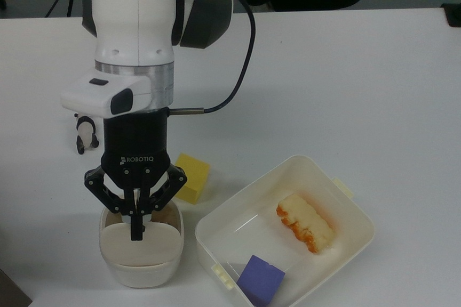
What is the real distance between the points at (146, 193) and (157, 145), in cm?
6.9
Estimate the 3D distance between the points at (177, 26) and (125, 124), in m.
0.142
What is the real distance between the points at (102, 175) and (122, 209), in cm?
5.2
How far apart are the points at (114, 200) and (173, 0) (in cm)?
24.6
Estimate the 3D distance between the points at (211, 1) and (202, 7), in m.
0.012
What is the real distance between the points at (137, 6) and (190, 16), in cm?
11.2
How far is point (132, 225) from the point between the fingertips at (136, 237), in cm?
2.7
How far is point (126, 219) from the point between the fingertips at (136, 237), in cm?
3.5
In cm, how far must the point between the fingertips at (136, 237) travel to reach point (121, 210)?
4.9
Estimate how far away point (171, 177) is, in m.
0.590
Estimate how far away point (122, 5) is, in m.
0.465
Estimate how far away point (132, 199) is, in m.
0.581
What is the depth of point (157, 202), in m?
0.594
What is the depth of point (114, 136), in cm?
53.4
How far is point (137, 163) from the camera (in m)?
0.569
